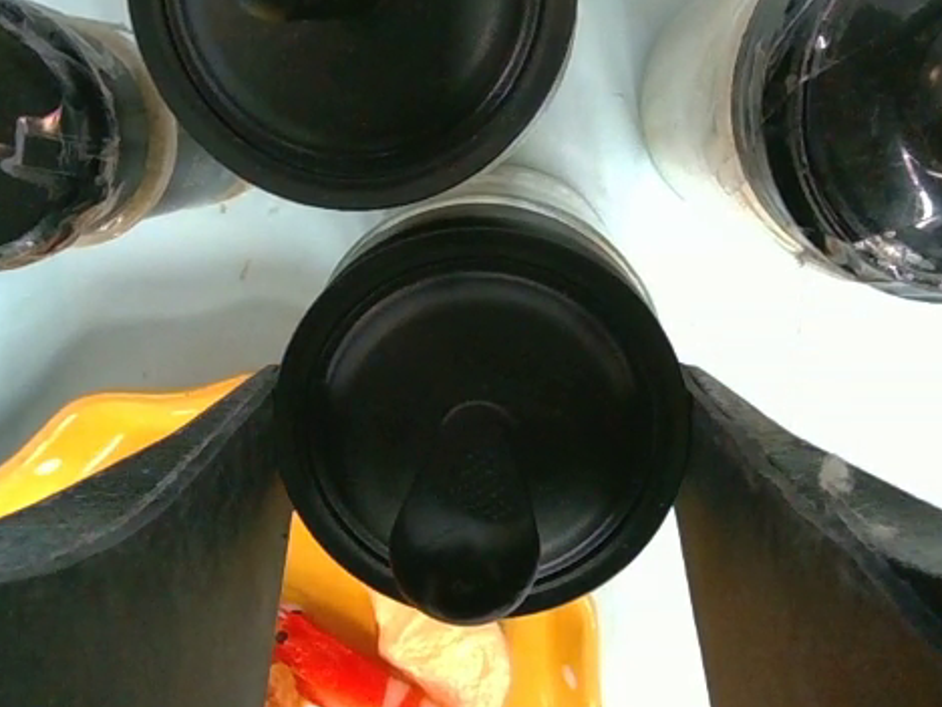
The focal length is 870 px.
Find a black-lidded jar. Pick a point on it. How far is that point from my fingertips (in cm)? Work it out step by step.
Where the fingertips would meet: pixel (485, 389), depth ≈ 14.9 cm
Black-lidded jar: pixel (484, 395), depth ≈ 12.3 cm
Ahead = object depth - fingertip depth = 12.3 - 14.9 = -2.6 cm
Right of the fingertips ≈ 0.0 cm
Down from the fingertips ≈ -0.2 cm
Straight-line distance = √(ahead² + right² + down²) = √((-2.6)² + 0.0² + (-0.2)²) = 2.6 cm
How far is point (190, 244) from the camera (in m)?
0.234
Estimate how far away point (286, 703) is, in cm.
22.3
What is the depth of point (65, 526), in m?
0.080
